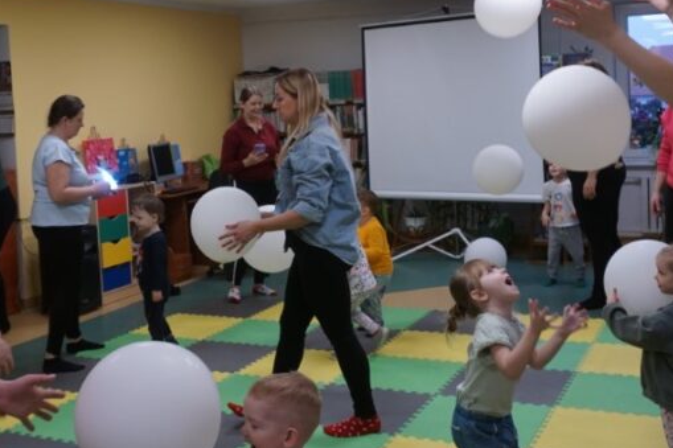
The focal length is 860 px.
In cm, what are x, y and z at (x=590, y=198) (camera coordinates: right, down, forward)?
(174, -18, 602)

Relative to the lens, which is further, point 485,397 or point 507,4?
point 507,4

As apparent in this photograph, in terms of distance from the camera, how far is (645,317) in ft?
9.88

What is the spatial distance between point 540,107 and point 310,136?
1.24 meters

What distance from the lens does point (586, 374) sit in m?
4.71

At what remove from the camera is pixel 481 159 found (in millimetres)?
5875

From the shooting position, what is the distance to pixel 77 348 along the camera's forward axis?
5.43 m

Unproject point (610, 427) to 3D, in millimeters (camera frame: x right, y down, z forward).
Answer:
(1214, 900, 3975)

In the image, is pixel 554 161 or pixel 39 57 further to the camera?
pixel 39 57

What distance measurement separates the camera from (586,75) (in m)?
2.59

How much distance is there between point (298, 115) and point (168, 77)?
5.11 m

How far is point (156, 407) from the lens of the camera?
5.75 feet

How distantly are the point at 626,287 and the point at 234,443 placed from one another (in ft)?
5.94

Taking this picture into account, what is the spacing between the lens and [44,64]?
6.94 metres

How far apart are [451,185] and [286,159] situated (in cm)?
494

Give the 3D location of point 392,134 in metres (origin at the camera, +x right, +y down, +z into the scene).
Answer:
(0.55, -0.91, 8.58)

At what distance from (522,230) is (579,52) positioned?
1.80 meters

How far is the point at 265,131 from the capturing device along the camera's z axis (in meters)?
6.72

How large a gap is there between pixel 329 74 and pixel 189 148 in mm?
1688

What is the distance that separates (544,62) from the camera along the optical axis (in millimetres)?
8269

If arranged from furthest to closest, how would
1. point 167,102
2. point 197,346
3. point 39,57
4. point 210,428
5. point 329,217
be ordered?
point 167,102
point 39,57
point 197,346
point 329,217
point 210,428

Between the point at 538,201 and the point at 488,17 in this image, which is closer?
the point at 488,17

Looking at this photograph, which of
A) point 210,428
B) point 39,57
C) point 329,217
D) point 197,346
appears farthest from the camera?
point 39,57
